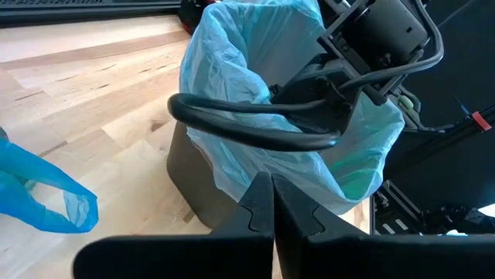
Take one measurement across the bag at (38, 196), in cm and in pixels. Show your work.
Physical size ≈ 4.9 cm
Edge pixels: (25, 222), (55, 167)
Size in the image = √((55 - 25)² + (222 - 167)²) = 63 px
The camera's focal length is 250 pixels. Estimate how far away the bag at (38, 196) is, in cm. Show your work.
Depth = focal length × physical size / size in the image = 250 × 4.9 / 63 = 19.4 cm
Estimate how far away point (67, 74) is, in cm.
35.7
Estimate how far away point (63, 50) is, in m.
0.37
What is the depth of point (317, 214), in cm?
6.8
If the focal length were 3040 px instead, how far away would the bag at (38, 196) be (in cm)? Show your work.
Depth = focal length × physical size / size in the image = 3040 × 4.9 / 63 = 236.4 cm
